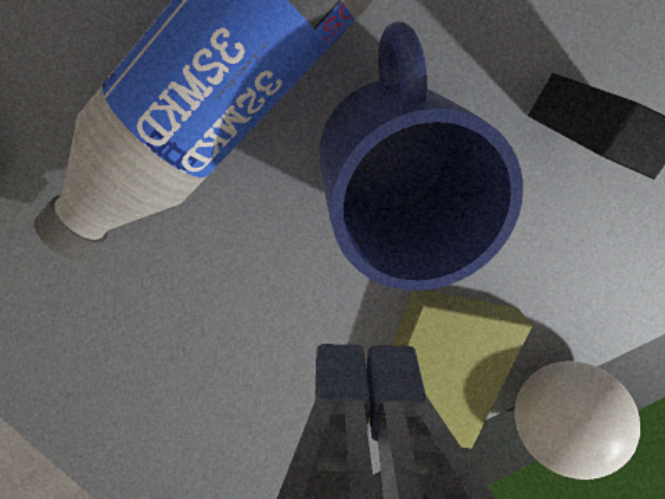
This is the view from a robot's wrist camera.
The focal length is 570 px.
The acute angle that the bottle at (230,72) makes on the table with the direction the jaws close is 46°.
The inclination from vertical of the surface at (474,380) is 90°.
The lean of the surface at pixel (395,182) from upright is 90°.
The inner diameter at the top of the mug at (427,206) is 6.6 cm.
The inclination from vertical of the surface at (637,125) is 90°.
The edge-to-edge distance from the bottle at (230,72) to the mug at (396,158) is 1.1 cm.
